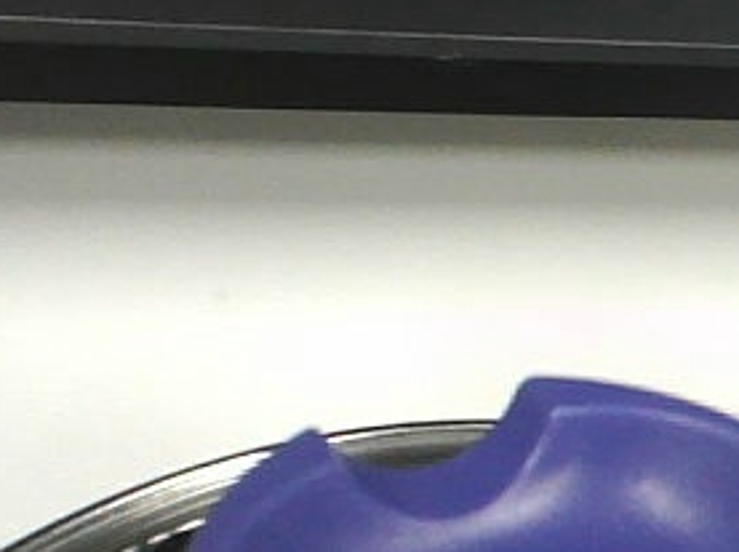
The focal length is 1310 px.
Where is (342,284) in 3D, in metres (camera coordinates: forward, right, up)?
(0.438, -0.009, -0.003)

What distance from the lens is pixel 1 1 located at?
346mm

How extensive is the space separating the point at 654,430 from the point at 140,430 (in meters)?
0.339

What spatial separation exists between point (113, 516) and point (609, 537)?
3.70 inches

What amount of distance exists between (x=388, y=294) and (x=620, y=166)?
89 millimetres

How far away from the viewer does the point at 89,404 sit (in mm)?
441

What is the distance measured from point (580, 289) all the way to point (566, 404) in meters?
0.325

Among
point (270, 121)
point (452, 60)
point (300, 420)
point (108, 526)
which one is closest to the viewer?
point (108, 526)

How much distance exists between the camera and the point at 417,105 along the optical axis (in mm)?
359

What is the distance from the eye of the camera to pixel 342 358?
0.445 metres

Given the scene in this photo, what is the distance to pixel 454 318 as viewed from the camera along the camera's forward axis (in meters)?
0.445

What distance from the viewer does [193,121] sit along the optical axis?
0.419m

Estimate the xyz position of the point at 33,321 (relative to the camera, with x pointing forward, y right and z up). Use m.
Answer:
(0.432, -0.103, -0.014)

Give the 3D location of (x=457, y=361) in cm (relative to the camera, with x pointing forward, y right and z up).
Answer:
(44.9, 3.0, -2.9)

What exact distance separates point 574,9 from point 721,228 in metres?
0.119

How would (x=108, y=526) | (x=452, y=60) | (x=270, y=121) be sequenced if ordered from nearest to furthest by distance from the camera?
(x=108, y=526) < (x=452, y=60) < (x=270, y=121)

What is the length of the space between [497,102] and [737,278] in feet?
0.456

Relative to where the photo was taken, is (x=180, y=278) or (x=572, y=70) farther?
(x=180, y=278)

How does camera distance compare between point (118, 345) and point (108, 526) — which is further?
point (118, 345)

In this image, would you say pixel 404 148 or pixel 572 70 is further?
pixel 404 148

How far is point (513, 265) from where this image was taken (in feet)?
1.450

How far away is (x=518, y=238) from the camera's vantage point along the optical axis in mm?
440

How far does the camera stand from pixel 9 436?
1.449ft
